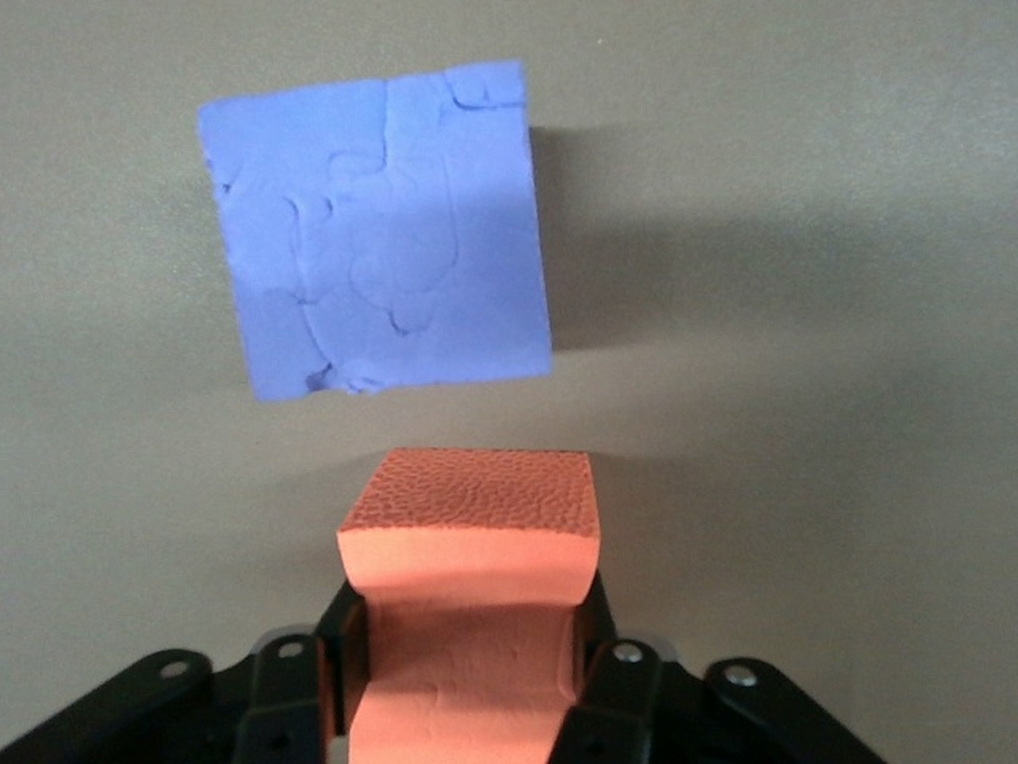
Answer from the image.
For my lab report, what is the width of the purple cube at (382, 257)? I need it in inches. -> Roughly 2.3 in.
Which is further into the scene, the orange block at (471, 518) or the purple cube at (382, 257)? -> The orange block lies farther out.
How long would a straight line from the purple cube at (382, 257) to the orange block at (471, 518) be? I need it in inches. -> Roughly 2.5 in in a straight line.
